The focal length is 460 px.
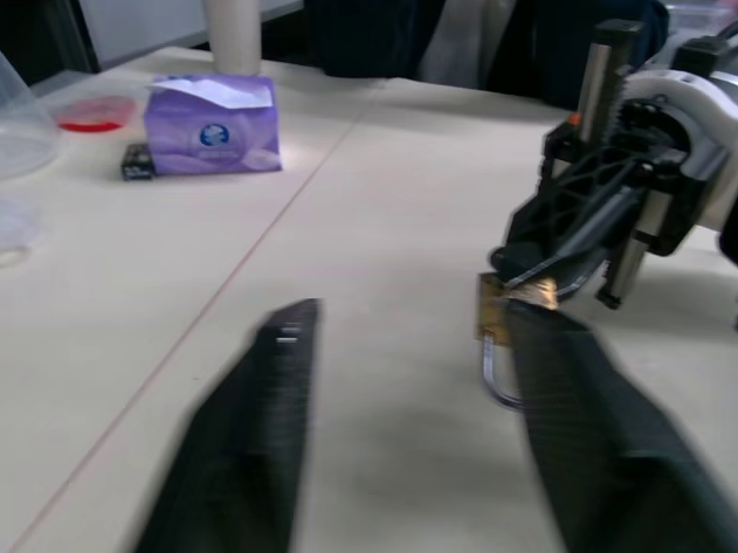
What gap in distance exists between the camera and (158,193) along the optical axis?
42.5cm

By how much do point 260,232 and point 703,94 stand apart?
304 millimetres

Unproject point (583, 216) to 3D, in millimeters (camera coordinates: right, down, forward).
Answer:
(67, -19, 144)

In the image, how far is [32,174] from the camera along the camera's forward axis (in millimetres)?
443

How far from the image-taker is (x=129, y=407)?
24.6cm

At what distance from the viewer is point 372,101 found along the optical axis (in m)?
0.655

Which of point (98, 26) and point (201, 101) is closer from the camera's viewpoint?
point (201, 101)

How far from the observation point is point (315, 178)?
1.509 feet

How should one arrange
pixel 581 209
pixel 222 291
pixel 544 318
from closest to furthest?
pixel 544 318 < pixel 581 209 < pixel 222 291

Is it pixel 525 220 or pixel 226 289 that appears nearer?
pixel 525 220

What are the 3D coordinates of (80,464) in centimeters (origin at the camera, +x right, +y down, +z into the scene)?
(-14.0, 9.1, 22.0)

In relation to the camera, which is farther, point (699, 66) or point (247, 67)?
point (247, 67)

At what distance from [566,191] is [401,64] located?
656mm

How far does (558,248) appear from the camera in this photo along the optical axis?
137mm

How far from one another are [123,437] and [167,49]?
760 millimetres

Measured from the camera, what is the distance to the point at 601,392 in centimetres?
6.7

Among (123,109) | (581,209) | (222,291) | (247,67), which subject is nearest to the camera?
(581,209)

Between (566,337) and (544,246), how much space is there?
6.8 centimetres

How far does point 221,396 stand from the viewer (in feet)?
0.228

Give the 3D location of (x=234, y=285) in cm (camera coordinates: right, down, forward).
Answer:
(-9.6, 0.7, 32.8)

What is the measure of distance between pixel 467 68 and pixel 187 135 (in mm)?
551

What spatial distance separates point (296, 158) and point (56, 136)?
0.254 metres

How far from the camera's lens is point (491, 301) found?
5.32 inches
